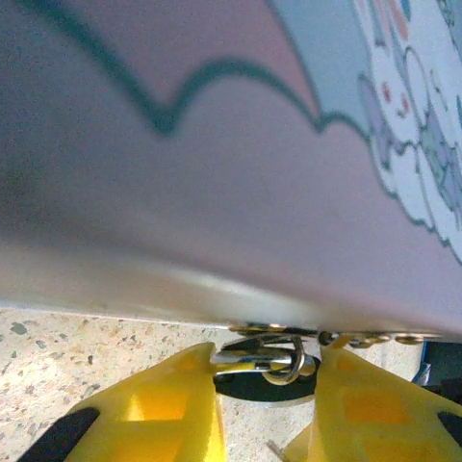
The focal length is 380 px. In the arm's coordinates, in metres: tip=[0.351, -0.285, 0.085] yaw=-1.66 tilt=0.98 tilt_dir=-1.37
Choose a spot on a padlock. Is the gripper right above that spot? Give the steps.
Padlock: at (262, 384)
Going straight down, the gripper lands at: (266, 368)
Offset right in the image ≈ -0.006 m
Offset up in the image ≈ -0.001 m
Image right, in the arm's axes = (cos(yaw), sin(yaw)) = (cos(-1.66), sin(-1.66)) = (-0.089, -0.996)
Image up, in the arm's axes = (-sin(yaw), cos(yaw)) = (0.996, -0.089)
Move = offset right · image right + offset up · image up = -0.006 · (-0.089, -0.996) + (-0.001) · (0.996, -0.089) = (0.000, 0.006) m
Target = tip + move = (0.351, -0.285) + (0.000, 0.006) = (0.351, -0.279) m
Length of the move = √(0.000² + 0.006²) = 0.006 m
Lined up (within 0.02 m)? 0.006 < 0.02, so yes
